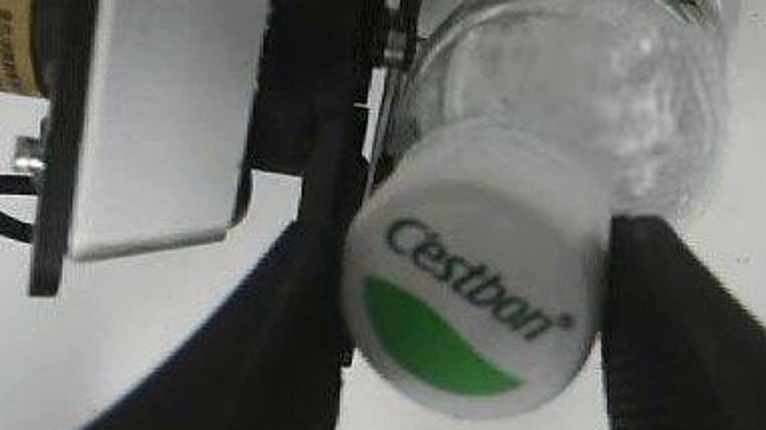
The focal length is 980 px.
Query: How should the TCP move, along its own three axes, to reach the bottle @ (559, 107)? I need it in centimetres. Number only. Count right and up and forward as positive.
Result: +1, +0, +5
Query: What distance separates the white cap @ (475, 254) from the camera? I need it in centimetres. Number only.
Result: 11
